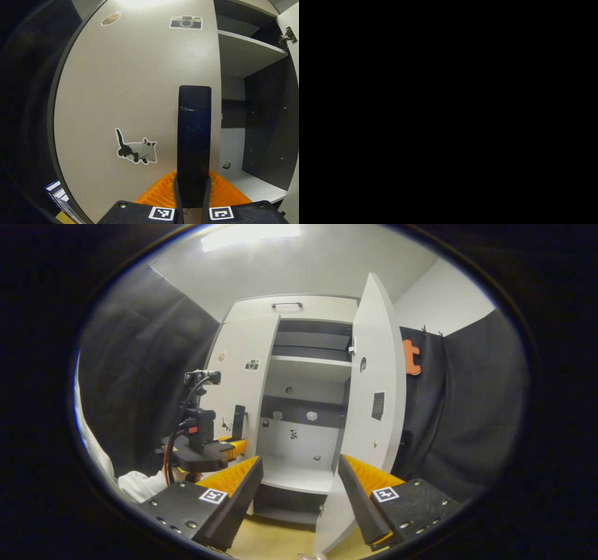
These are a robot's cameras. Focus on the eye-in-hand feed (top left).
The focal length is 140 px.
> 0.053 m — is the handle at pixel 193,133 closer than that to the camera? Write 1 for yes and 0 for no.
0
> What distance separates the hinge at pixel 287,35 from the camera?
The camera is 0.157 m from the hinge at pixel 287,35.
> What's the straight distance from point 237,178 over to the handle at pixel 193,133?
About 0.443 m.
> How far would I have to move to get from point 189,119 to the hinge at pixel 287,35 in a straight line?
Somewhere around 0.368 m.
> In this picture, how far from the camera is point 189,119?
Depth: 0.125 m.
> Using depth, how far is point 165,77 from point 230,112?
Just about 0.413 m.
